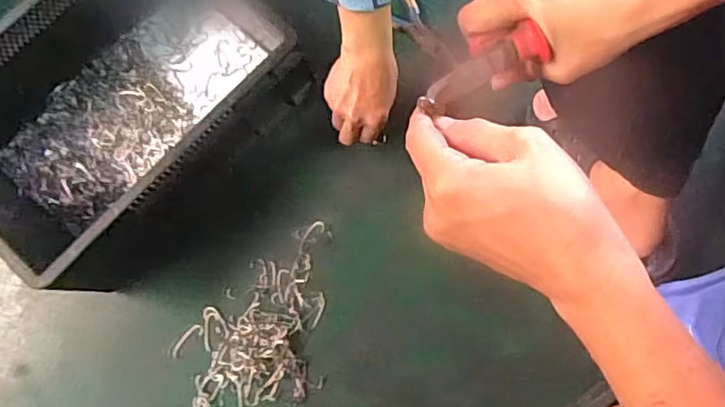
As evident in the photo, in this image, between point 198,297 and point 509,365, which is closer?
point 509,365

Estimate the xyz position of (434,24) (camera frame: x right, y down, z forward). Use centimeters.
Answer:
(9.1, -22.1, 68.1)

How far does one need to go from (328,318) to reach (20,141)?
0.42 meters

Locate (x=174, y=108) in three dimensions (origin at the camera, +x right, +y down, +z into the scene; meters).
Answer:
(-0.217, -0.115, 0.711)

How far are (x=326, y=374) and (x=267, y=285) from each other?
4.57 inches

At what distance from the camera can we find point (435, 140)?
0.876ft

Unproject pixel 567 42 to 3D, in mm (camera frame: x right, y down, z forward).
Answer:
(112, -88, 289)

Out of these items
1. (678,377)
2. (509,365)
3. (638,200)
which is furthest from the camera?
(509,365)

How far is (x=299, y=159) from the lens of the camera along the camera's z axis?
0.67 meters

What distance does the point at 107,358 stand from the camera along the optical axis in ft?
2.21

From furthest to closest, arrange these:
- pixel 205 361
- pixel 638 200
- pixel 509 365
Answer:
pixel 205 361 > pixel 509 365 > pixel 638 200

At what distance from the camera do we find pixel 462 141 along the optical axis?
26.9 centimetres

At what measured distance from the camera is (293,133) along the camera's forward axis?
2.208 ft

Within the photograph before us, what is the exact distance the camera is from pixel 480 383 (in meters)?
0.58

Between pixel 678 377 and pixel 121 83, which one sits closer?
pixel 678 377

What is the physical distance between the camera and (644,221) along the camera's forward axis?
0.49m

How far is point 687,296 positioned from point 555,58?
0.27 metres

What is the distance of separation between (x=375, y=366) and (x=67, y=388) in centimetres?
33.3

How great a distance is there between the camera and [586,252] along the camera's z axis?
222 millimetres

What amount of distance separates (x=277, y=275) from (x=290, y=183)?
0.342 feet

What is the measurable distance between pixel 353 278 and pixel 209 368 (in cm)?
17.7

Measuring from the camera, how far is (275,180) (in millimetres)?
658

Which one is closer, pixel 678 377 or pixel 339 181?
pixel 678 377
